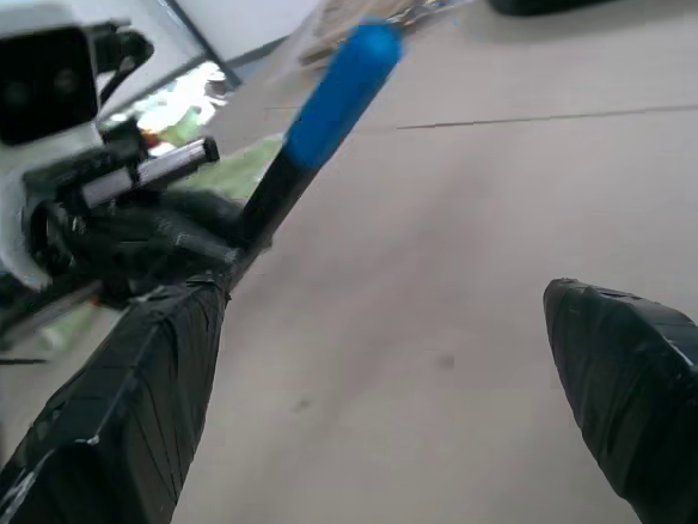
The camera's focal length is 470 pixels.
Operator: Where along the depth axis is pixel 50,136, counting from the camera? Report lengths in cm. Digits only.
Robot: 17.3
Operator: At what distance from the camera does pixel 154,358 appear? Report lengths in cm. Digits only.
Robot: 6.6
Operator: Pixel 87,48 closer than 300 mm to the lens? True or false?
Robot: true
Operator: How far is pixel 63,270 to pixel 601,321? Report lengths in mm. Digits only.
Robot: 178
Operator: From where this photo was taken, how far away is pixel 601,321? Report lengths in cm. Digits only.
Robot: 7.9
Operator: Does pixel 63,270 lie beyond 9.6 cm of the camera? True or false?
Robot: true
